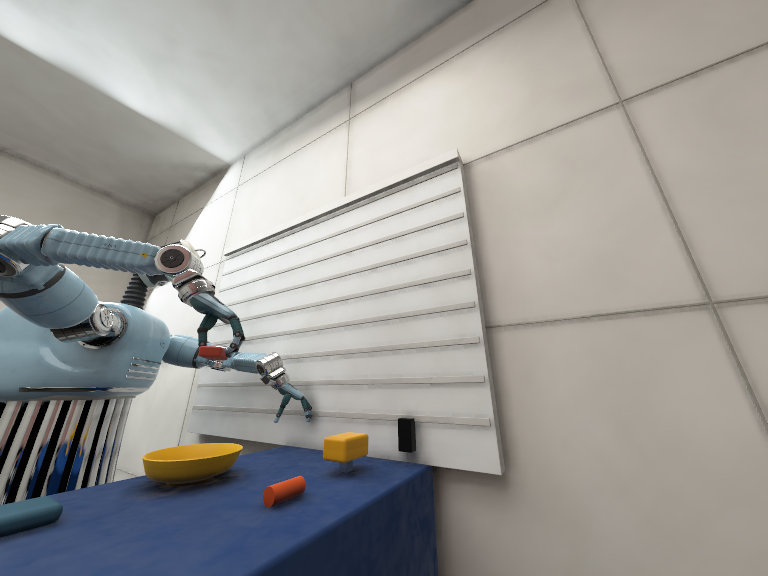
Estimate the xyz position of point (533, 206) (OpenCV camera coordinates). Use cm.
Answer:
(44.9, -24.5, 81.3)

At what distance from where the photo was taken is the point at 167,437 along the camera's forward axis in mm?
1445

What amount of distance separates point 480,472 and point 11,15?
271.2cm

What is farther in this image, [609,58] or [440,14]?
[440,14]

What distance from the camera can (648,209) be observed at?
0.666 meters

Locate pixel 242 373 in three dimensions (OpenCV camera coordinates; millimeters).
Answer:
(-629, 380, 1203)

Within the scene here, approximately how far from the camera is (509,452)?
662 millimetres

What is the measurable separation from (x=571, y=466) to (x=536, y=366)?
21.6cm

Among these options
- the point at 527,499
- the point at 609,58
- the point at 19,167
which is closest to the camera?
the point at 527,499

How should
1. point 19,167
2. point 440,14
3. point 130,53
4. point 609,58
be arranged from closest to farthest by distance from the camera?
point 609,58
point 440,14
point 130,53
point 19,167

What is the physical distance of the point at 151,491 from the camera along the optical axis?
0.529 meters

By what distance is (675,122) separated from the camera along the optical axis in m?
0.691

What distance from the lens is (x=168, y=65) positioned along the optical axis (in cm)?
148.2

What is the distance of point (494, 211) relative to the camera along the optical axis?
873mm

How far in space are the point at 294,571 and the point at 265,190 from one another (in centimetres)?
180.3

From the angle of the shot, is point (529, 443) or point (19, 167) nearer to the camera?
point (529, 443)

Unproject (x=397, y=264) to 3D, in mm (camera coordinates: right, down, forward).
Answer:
(47, -82, 946)

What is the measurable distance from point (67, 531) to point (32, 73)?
8.034ft

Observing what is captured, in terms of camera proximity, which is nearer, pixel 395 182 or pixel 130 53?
pixel 395 182

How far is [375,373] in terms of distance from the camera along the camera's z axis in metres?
0.861

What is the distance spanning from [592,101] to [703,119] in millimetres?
264

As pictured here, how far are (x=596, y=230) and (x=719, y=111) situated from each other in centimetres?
37.6

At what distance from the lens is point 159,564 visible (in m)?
0.307
